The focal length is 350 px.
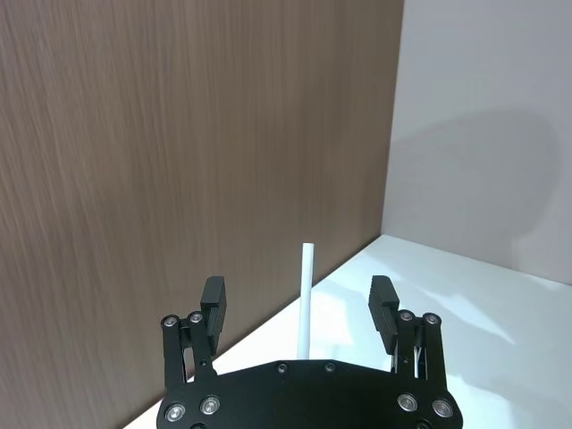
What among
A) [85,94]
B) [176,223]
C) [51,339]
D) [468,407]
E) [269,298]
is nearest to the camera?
[85,94]

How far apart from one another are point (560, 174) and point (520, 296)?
195 mm

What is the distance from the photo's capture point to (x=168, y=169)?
0.992ft

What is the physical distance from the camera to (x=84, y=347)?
0.922ft

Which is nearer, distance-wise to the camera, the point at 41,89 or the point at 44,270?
the point at 41,89

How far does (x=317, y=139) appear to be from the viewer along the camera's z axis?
0.47 metres

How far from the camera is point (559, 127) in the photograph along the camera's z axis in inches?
19.99

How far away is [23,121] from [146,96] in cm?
8.5

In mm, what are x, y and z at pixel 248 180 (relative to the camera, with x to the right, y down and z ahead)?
(-40, -40, 385)

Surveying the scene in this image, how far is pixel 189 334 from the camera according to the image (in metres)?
0.14

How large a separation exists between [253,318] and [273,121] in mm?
250

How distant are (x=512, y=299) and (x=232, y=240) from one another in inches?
17.53

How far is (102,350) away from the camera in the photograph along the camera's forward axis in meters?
0.29

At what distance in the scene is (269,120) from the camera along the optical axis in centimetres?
38.7

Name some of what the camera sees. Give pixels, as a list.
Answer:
- straw [305,300]

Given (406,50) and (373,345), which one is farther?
(406,50)

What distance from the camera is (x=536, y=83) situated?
1.655 ft

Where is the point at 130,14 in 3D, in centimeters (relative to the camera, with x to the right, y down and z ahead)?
(-11.0, -14.3, 24.6)
